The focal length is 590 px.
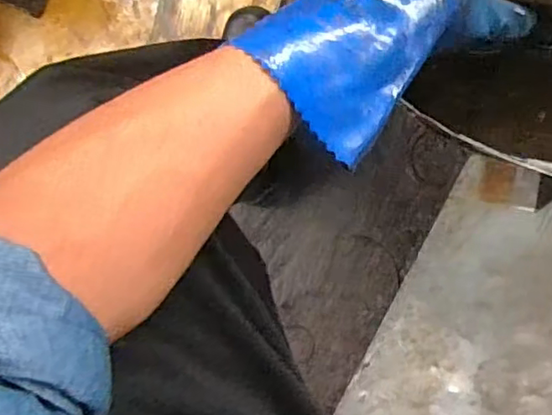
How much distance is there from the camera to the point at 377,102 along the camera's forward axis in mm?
317

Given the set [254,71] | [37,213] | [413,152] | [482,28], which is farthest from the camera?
[413,152]

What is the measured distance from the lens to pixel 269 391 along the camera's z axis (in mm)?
413

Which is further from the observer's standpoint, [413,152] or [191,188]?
[413,152]

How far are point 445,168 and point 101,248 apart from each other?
0.586 metres

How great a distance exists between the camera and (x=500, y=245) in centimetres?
75.2

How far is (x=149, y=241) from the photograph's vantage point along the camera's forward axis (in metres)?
0.283

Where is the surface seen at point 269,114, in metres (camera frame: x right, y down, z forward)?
(-0.003, -0.048, 0.303)

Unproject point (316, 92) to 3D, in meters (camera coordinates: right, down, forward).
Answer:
(0.022, -0.060, 0.304)

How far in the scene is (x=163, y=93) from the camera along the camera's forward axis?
0.977ft

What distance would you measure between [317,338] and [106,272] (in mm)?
611

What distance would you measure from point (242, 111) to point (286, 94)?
0.081 ft

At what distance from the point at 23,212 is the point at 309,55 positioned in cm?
14.7

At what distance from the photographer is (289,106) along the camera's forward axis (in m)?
0.308

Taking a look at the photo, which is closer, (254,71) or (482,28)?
(254,71)

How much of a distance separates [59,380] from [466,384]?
664 millimetres

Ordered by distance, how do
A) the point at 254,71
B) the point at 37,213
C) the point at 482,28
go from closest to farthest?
the point at 37,213, the point at 254,71, the point at 482,28

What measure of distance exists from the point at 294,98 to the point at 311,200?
52.0 cm

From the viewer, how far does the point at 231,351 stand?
395 mm

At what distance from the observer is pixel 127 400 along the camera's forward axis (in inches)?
14.78

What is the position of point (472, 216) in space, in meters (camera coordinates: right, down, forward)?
(0.265, 0.012, 0.766)

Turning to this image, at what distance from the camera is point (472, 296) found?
2.565 feet
